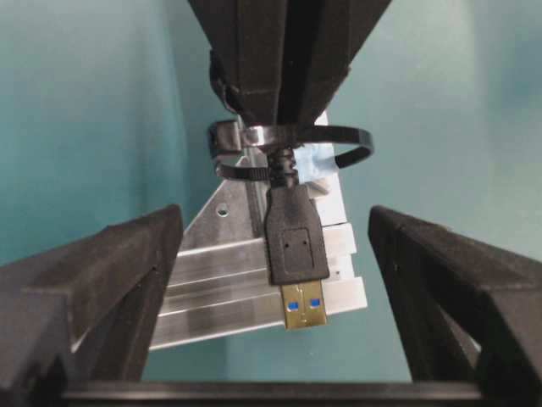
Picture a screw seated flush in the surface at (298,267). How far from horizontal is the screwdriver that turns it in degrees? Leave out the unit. 84
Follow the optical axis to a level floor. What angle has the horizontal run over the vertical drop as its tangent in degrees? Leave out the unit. 11
